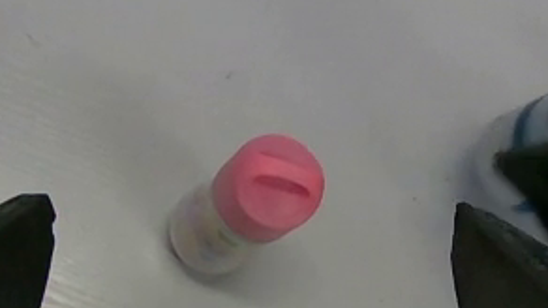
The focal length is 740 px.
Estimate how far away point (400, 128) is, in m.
0.482
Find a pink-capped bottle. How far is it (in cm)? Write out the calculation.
Location: (267, 190)
Opposite edges: (217, 174), (274, 239)
Size in the image = sqrt((274 - 217)^2 + (239 - 174)^2) = 86 px
Real size ≈ 3.6 cm
Distance = focal length * real size / size in the image = 740 * 3.6 / 86 = 31.0 cm
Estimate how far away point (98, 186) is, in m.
0.403
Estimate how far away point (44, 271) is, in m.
0.147
